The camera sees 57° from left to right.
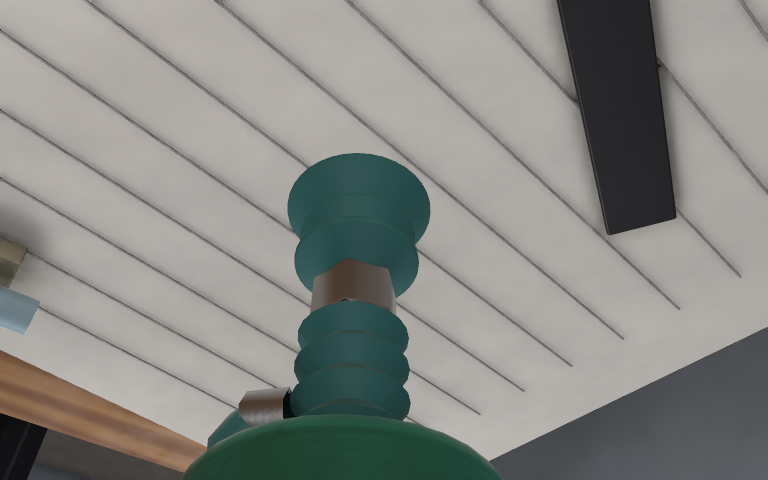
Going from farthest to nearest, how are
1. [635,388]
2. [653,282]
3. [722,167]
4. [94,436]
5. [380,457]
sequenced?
1. [94,436]
2. [635,388]
3. [653,282]
4. [722,167]
5. [380,457]

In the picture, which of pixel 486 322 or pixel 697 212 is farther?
pixel 486 322

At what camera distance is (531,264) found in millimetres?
562

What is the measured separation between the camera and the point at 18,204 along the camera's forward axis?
0.524 metres

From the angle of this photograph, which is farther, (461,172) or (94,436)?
(94,436)

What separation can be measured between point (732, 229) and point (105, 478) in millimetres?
2182

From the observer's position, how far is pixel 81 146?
1.604ft

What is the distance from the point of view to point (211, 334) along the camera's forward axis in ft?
2.039

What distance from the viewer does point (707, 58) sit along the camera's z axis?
1.449 ft

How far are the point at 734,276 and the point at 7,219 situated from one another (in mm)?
565

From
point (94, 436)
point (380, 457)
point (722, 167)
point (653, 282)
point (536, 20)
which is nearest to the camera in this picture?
point (380, 457)

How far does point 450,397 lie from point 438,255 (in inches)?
7.41

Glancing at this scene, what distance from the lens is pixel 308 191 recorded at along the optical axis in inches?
4.67

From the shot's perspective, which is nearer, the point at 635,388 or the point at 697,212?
the point at 697,212

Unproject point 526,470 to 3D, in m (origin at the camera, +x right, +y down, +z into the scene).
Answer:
(0.317, 0.513, 1.587)

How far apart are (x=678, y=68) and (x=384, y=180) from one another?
39.0cm

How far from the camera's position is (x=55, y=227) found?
21.22 inches

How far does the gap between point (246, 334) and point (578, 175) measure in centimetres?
31.0

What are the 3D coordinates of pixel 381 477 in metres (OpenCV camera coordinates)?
(0.000, 0.022, 0.066)

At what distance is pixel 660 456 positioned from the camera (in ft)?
4.289

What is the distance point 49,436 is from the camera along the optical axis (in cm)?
207.9

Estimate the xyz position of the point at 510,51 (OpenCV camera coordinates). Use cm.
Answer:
(7.8, -11.6, 43.9)

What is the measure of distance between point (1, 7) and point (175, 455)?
1.643 feet
